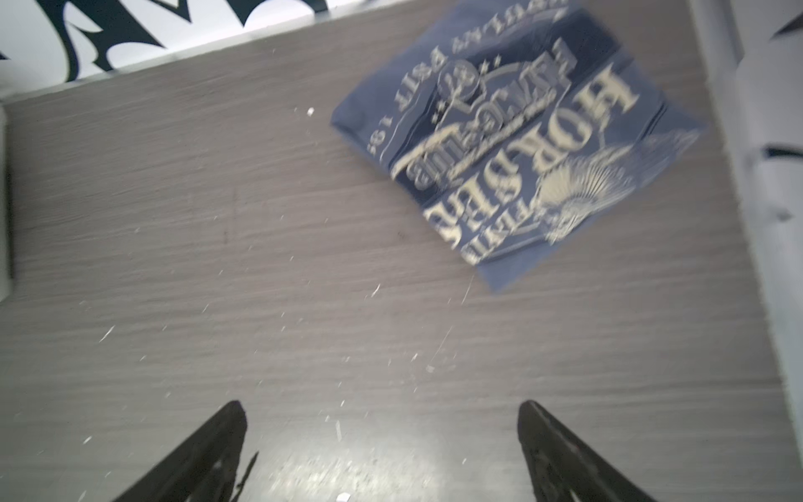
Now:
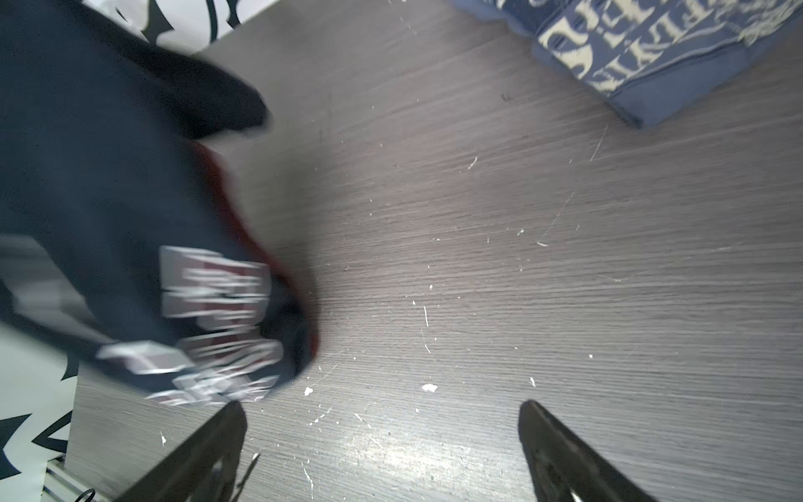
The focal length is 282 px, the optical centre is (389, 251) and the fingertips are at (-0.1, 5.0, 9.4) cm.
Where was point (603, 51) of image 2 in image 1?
[467, 232]
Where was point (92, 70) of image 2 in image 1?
out of view
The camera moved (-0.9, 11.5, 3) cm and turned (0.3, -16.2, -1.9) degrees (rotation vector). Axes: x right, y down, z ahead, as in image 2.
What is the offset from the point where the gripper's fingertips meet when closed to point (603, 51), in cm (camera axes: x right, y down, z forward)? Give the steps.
Match in image 1: (467, 232)
Lens distortion: small
Without the rotation = (467, 232) rotated by (-0.3, 16.2, 1.9) degrees = (564, 235)
Disparity in y = 235 - 51 = 184 px
Pixels from centre = 235 - 251 = -16 px
Depth = (focal length * move down - pixels from centre * move ahead) / disparity = (282 * 11.5 - (-16) * 3) / 184 = (3243 - (-48)) / 184 = 3291 / 184 = 17.9 cm
Right of the camera: about 13.7 cm
Down from the camera: about -11.9 cm
Offset = (right, down, depth) - fingertips = (13.7, -11.9, 17.9) - (-0.1, 5.0, 9.4) = (13.8, -16.9, 8.5) cm
Between the fingers? no
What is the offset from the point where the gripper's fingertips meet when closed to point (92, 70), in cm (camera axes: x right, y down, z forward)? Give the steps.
Match in image 1: out of view, so can't triangulate
Depth: about 14.9 cm
Right of the camera: about -15.7 cm
Down from the camera: about -9.1 cm
Offset = (right, down, depth) - fingertips = (-15.7, -9.1, 14.9) - (-0.1, 5.0, 9.4) = (-15.6, -14.1, 5.5) cm
Between the fingers? no
